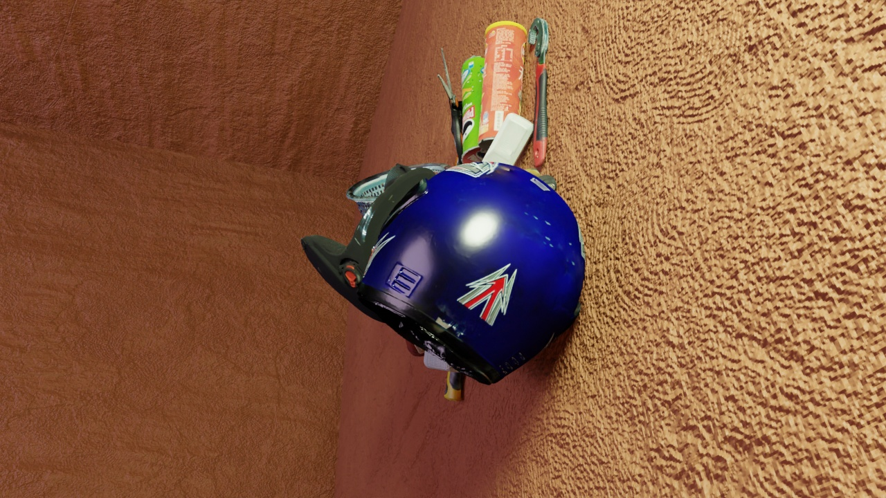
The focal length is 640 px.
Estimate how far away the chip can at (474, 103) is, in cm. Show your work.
Opposite edges: (473, 55), (468, 163)
True size across the line of sight ≈ 20.1 cm
Size in the image = sqrt((473 - 468)^2 + (163 - 55)^2) = 108 px
Depth = focal length * true size / size in the image = 640 * 20.1 / 108 = 119.1 cm
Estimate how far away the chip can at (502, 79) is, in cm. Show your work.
Opposite edges: (494, 23), (485, 152)
True size across the line of sight ≈ 22.0 cm
Size in the image = sqrt((494 - 485)^2 + (152 - 23)^2) = 129 px
Depth = focal length * true size / size in the image = 640 * 22.0 / 129 = 109.1 cm
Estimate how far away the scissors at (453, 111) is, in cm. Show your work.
Opposite edges: (440, 50), (462, 152)
True size across the line of sight ≈ 19.8 cm
Size in the image = sqrt((462 - 440)^2 + (152 - 50)^2) = 104 px
Depth = focal length * true size / size in the image = 640 * 19.8 / 104 = 121.8 cm
